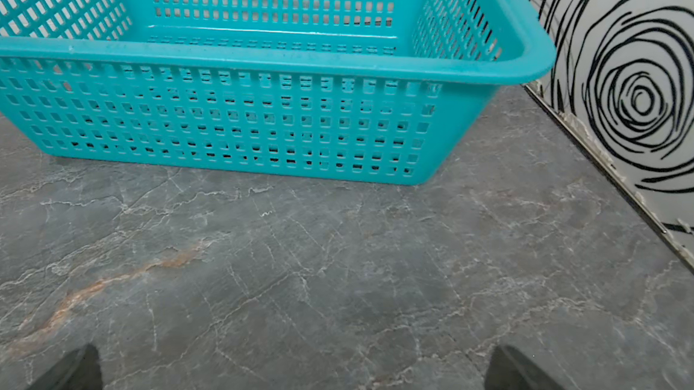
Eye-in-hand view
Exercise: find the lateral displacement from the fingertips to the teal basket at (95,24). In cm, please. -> left: 18.8
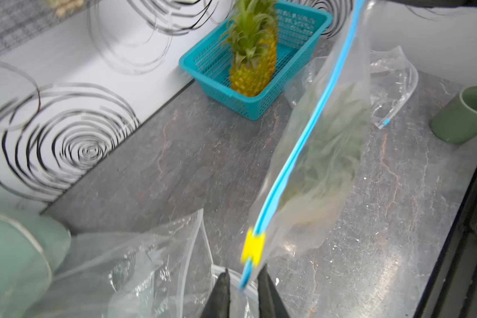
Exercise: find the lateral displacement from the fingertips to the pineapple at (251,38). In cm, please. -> right: 1.7
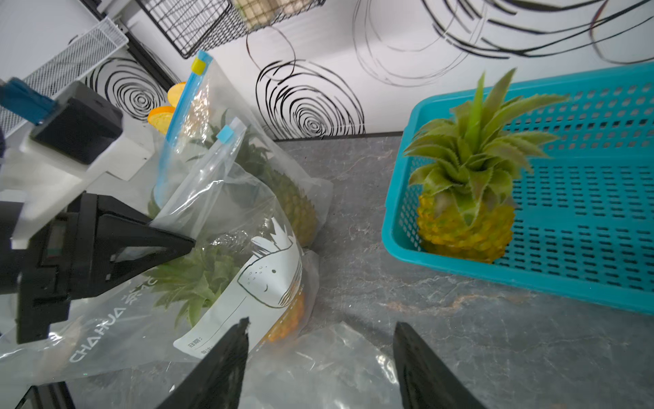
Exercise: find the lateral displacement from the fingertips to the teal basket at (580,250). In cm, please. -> right: 30.4
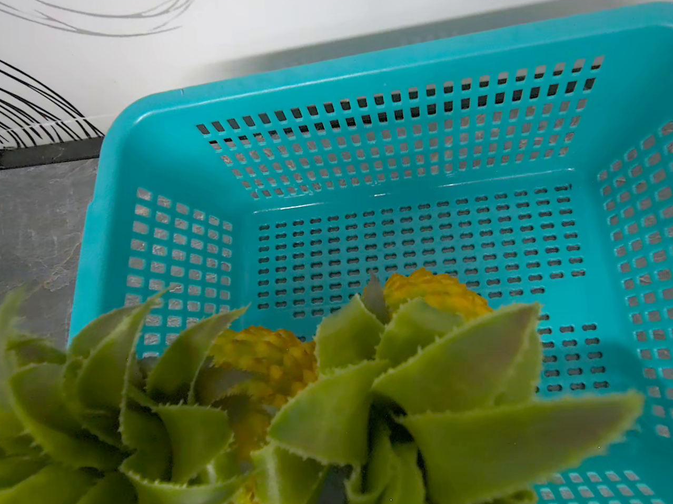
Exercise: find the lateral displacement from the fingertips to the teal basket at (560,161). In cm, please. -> right: 12.7
